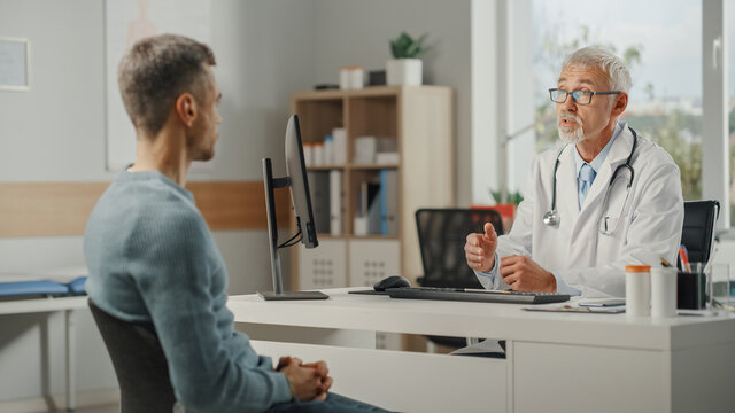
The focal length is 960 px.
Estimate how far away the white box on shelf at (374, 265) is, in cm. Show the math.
Opposite edges: (348, 262), (400, 262)
Physical size ≈ 29.4 cm
Apparent size = 400 - 348 = 52 px
Distance from the camera = focal length * physical size / apparent size = 960 * 29.4 / 52 = 542.8 cm
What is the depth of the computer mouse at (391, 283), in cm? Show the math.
Opposite edges: (373, 287), (409, 281)
Physical size ≈ 10.4 cm
Apparent size = sqrt((409 - 373)^2 + (287 - 281)^2) = 36 px
Distance from the camera = focal length * physical size / apparent size = 960 * 10.4 / 36 = 277.3 cm
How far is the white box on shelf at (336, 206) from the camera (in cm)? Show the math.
Opposite edges: (335, 169), (335, 235)
Physical size ≈ 38.3 cm
Apparent size = 235 - 169 = 66 px
Distance from the camera = focal length * physical size / apparent size = 960 * 38.3 / 66 = 557.1 cm
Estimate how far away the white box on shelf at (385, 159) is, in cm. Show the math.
Opposite edges: (375, 159), (399, 158)
Physical size ≈ 13.2 cm
Apparent size = sqrt((399 - 375)^2 + (159 - 158)^2) = 24 px
Distance from the camera = focal length * physical size / apparent size = 960 * 13.2 / 24 = 528.0 cm
